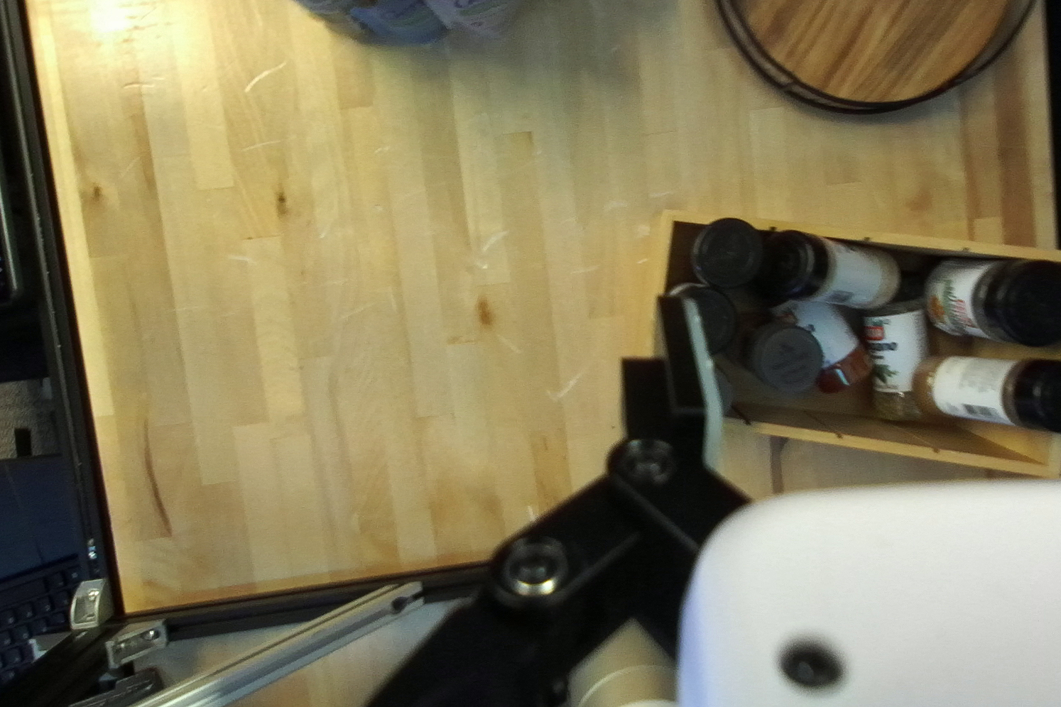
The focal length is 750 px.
**Question:** Which one's further back, the round wooden tray located at column 865, row 18 or the bottle located at column 1025, row 394?
[1] the bottle
[2] the round wooden tray
**Answer:** [2]

**Question:** Not the length, the width: how wide is the black-lidded jar located at column 831, row 271?
[1] 1.6 inches
[2] 2.8 inches
**Answer:** [1]

**Question:** At what distance from the camera does the black-lidded jar located at column 831, row 271 appear?
[1] 18.9 inches
[2] 31.6 inches
[3] 52.9 inches
[4] 11.3 inches
**Answer:** [1]

